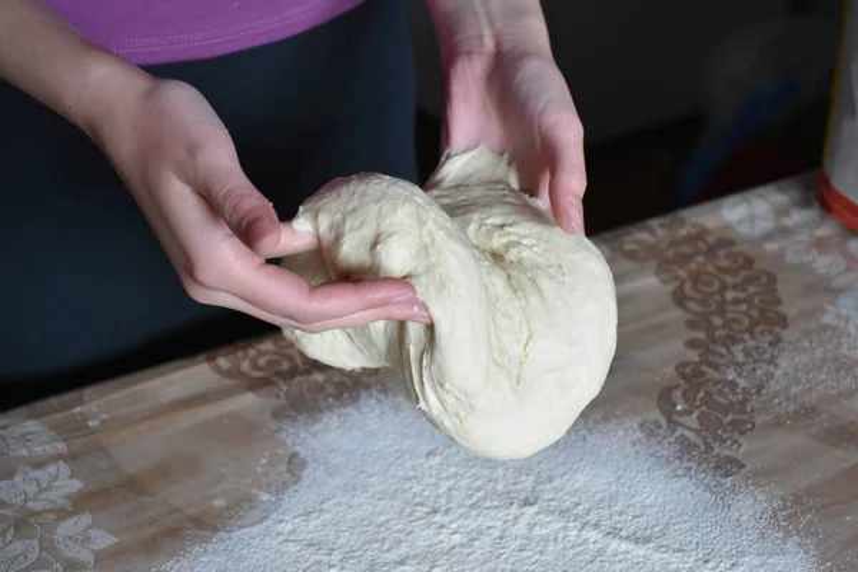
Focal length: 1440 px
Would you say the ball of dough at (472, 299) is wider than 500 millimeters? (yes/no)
no
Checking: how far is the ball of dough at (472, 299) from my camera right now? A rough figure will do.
~85 centimeters
